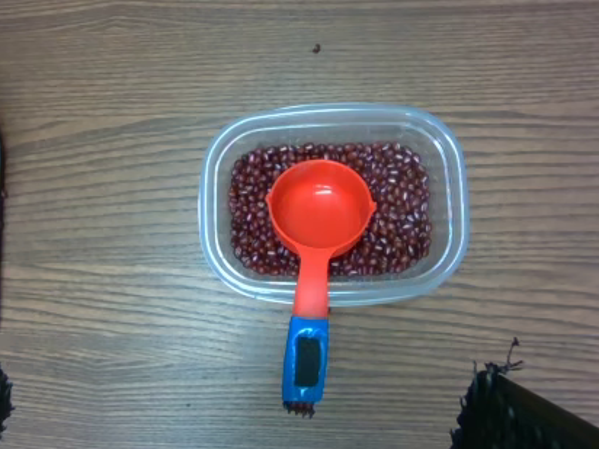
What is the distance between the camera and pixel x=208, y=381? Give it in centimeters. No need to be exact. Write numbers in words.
Thirty-five centimetres

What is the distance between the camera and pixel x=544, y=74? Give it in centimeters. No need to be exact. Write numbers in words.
Thirty-eight centimetres

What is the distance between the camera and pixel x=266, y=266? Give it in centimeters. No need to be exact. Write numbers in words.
Thirty-one centimetres

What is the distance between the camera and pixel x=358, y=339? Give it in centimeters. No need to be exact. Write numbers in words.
Thirty-five centimetres

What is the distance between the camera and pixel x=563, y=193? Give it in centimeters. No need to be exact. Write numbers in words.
Thirty-six centimetres

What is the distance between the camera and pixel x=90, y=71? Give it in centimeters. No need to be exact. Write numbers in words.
Thirty-seven centimetres

